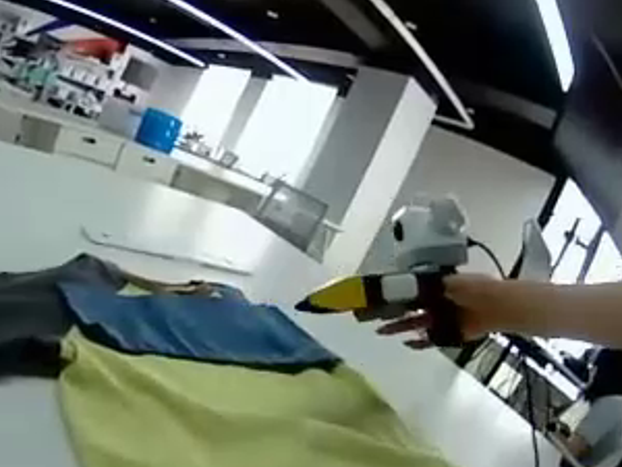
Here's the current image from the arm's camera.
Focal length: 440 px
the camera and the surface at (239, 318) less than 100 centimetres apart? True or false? true
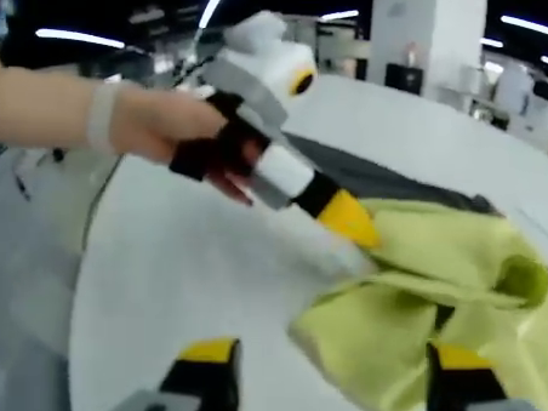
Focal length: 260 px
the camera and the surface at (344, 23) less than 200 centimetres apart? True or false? false
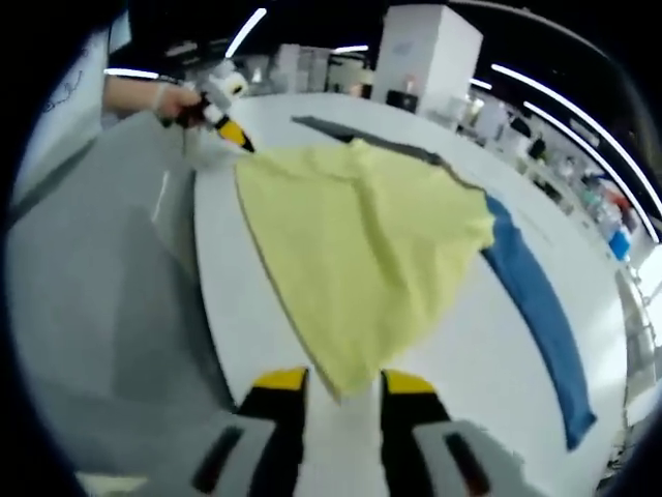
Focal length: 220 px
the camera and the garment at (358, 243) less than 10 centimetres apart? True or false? false
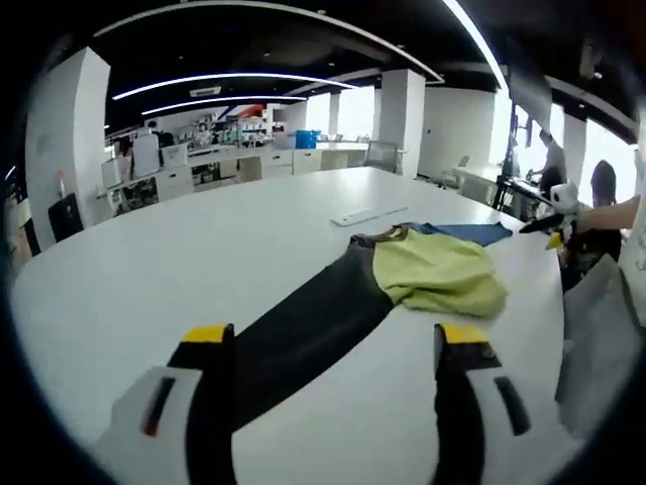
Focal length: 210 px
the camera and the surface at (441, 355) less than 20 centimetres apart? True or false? true
